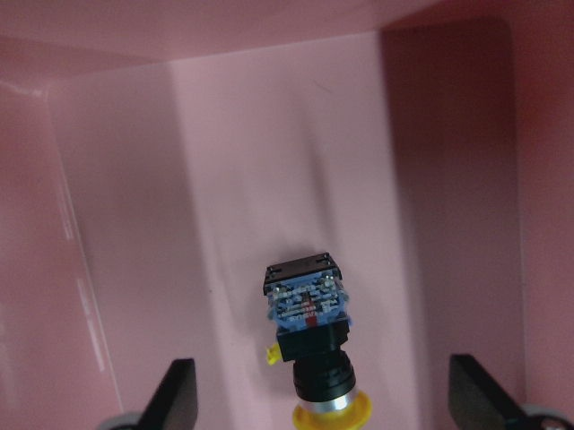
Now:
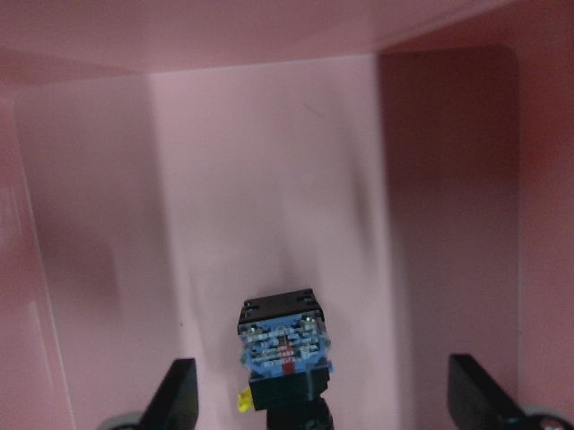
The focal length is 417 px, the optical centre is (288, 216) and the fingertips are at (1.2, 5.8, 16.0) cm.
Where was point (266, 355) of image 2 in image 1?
[290, 311]
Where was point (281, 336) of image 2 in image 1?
[303, 293]
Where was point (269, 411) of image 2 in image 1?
[296, 361]
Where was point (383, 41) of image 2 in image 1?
[384, 18]
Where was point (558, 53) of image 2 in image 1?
[549, 20]
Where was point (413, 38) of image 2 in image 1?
[411, 14]
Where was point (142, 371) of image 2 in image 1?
[176, 335]
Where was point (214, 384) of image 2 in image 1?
[243, 345]
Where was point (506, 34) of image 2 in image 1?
[498, 5]
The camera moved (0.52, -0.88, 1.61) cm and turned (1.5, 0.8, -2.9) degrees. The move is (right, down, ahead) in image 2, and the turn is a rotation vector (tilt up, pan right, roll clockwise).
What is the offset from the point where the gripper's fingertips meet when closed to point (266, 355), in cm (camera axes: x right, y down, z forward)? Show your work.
In image 1: (290, 311)
Lens distortion: small
Corrected for the turn = (290, 311) rotated by (-1.5, -0.8, 2.9) degrees = (279, 322)
Shift in y = 322 - 355 = -33 px
Pixels from centre = 322 - 216 = 106 px
Depth = (focal length * move down - pixels from centre * move ahead) / shift = (417 * (-0.88) - 106 * 1.61) / (-33) = (-366.96 - 170.66) / (-33) = -537.62 / (-33) = 16.3 cm
Right of the camera = (x - centre x) * depth / focal length = (266 - 288) * 16.3 / 417 = -0.9 cm
Down from the camera = (y - centre y) * depth / focal length = (355 - 216) * 16.3 / 417 = 5.4 cm
From the fingertips = (right, down, depth) - fingertips = (-0.9, 5.4, 16.3) - (1.2, 5.8, 16.0) = (-2.1, -0.4, 0.3) cm
Between the fingers? maybe
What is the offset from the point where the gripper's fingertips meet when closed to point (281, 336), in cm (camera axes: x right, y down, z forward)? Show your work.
In image 1: (303, 293)
Lens distortion: small
Corrected for the turn = (303, 293) rotated by (-1.5, -0.8, 2.9) degrees = (293, 305)
Shift in y = 305 - 336 = -31 px
Pixels from centre = 305 - 216 = 89 px
Depth = (focal length * move down - pixels from centre * move ahead) / shift = (417 * (-0.88) - 89 * 1.61) / (-31) = (-366.96 - 143.29) / (-31) = -510.25 / (-31) = 16.5 cm
Right of the camera = (x - centre x) * depth / focal length = (281 - 288) * 16.5 / 417 = -0.3 cm
Down from the camera = (y - centre y) * depth / focal length = (336 - 216) * 16.5 / 417 = 4.7 cm
From the fingertips = (right, down, depth) - fingertips = (-0.3, 4.7, 16.5) - (1.2, 5.8, 16.0) = (-1.5, -1.1, 0.5) cm
Between the fingers? maybe
